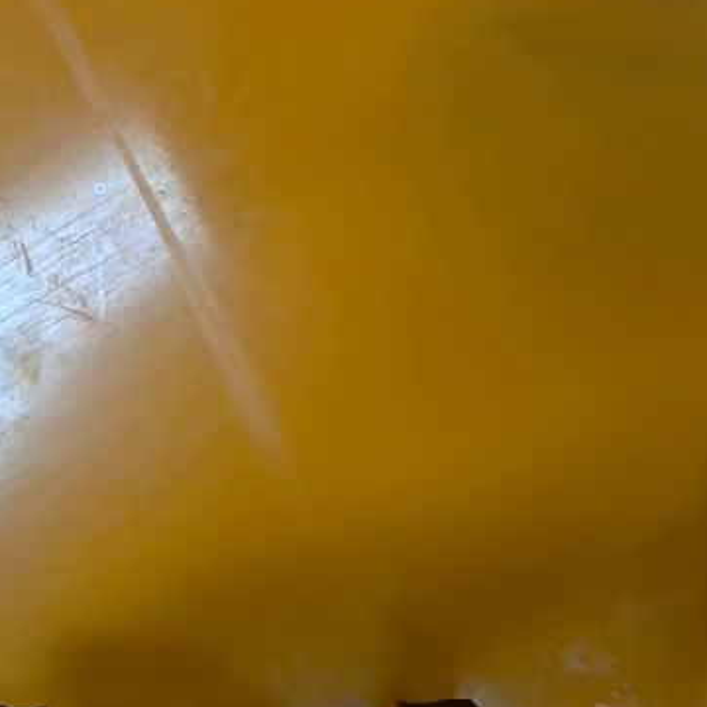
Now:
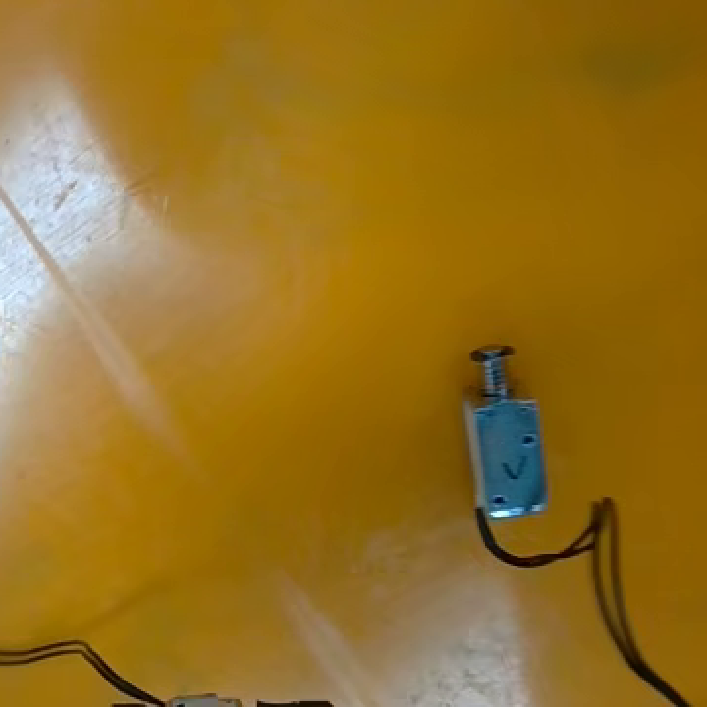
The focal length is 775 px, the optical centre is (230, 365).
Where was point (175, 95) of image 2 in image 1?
[380, 44]
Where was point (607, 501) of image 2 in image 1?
out of view
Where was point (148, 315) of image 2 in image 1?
[299, 337]
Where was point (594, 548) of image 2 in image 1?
out of view
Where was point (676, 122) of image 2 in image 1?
out of view
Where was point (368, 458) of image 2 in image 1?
[573, 565]
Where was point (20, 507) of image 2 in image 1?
[87, 577]
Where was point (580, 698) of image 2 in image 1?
out of view
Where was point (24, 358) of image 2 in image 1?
[122, 377]
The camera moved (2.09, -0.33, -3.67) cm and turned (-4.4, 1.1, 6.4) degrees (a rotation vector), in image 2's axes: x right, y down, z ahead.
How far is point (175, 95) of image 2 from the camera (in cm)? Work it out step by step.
Match in image 1: (380, 44)
Lens distortion: small
Without the rotation = (380, 44) rotated by (4.4, -1.1, -6.4) degrees = (329, -42)
Disparity in x = 329 - 175 = 154 px
Pixels from centre = 329 - 230 = 99 px
Depth = (focal length × move right - pixels from centre × move ahead) / disparity = (775 × 2.09 - 99 × (-3.67)) / 154 = (1619.75 - (-363.33)) / 154 = 1983.08 / 154 = 12.9 cm
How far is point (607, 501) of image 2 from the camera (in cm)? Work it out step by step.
Match in image 1: out of view, so can't triangulate
Depth by eye ≈ 14.1 cm
